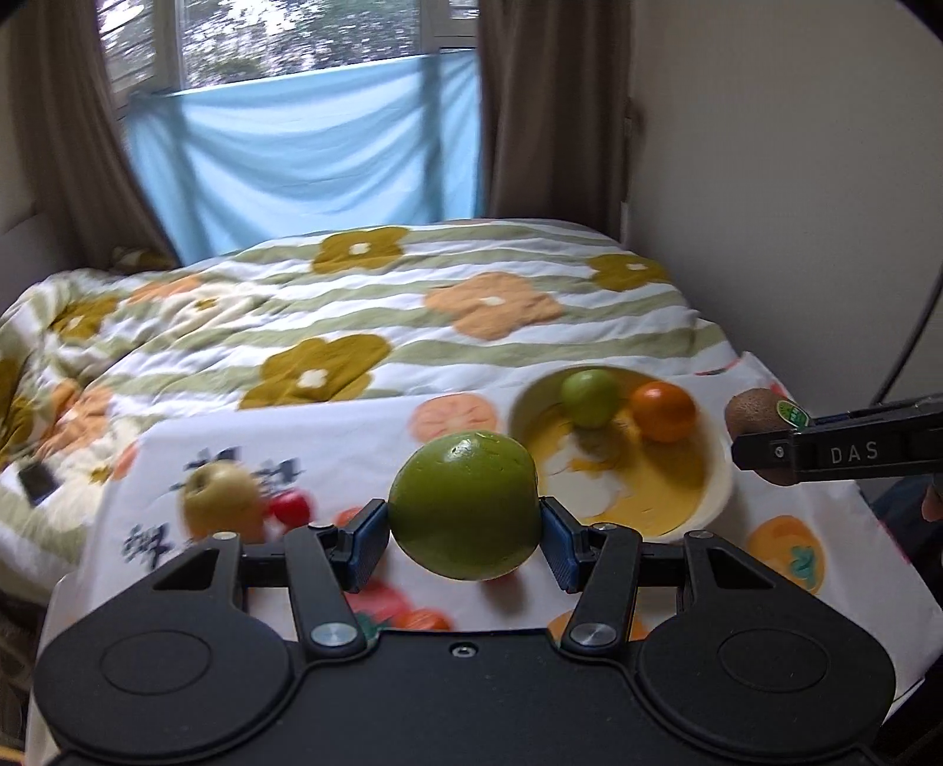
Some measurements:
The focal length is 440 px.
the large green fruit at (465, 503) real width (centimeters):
4.7
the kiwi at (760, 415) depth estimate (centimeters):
18.4
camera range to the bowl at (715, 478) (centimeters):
32.1
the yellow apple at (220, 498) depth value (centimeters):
27.1
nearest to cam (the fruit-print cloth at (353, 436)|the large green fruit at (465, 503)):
large green fruit
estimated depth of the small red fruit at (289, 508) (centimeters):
30.7
